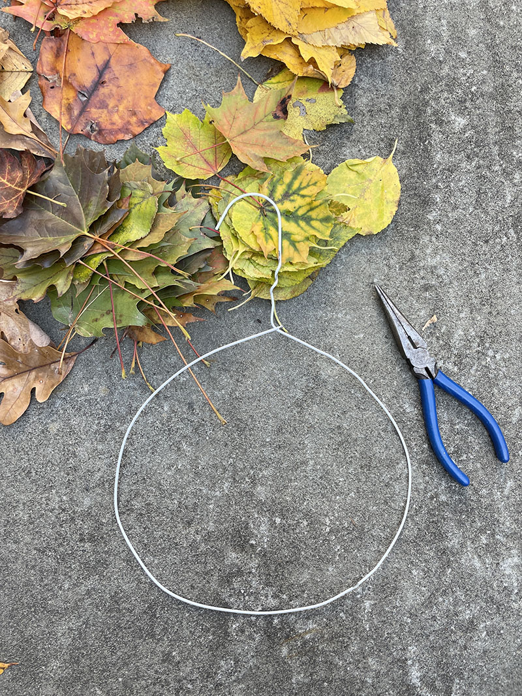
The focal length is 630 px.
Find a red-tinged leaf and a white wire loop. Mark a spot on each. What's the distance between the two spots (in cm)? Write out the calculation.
Red-tinged leaf: pixel (101, 86), depth ~ 60.2 cm
White wire loop: pixel (218, 349), depth ~ 62.3 cm
Gap across the image ~ 27.4 cm
Depth gap = 62.3 - 60.2 = 2.1 cm
Total distance = sqrt(gap across the image**2 + depth gap**2) = sqrt(27.4**2 + 2.1**2) = 27.5 cm
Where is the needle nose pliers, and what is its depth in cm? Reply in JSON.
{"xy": [428, 390], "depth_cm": 61.2}
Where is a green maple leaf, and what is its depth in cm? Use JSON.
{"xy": [256, 126], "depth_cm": 58.6}
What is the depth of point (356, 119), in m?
0.640
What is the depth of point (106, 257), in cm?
57.2
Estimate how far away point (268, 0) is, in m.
0.579
